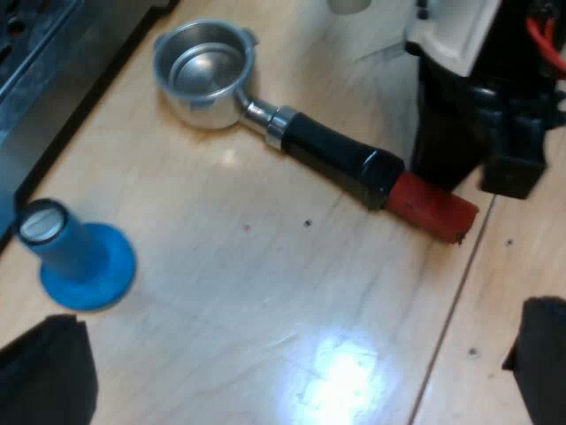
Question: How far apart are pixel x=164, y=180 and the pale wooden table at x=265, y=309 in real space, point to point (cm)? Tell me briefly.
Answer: Around 10.3 centimetres.

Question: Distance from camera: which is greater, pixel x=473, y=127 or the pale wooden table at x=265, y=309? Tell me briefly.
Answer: The pale wooden table at x=265, y=309.

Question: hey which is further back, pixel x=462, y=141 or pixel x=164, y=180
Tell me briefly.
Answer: Pixel x=164, y=180.

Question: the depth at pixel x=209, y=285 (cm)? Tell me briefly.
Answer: Maybe 30.4 centimetres.

